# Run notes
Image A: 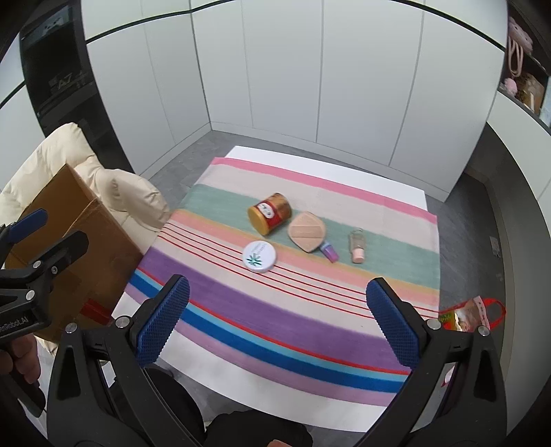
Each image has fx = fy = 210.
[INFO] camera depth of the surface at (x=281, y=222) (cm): 38
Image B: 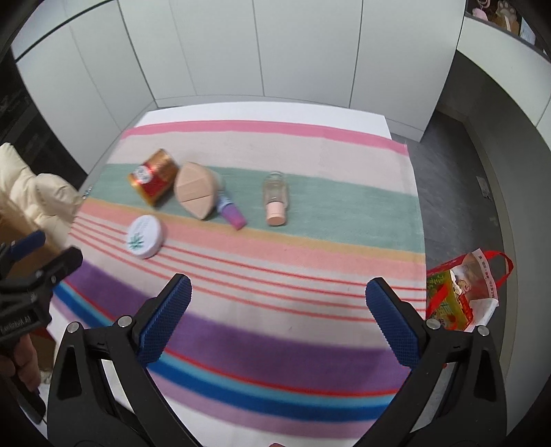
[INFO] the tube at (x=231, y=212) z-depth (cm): 24
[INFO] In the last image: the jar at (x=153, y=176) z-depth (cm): 23
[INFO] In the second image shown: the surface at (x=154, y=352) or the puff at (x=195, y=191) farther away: puff at (x=195, y=191)
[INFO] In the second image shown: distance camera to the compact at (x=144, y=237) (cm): 22
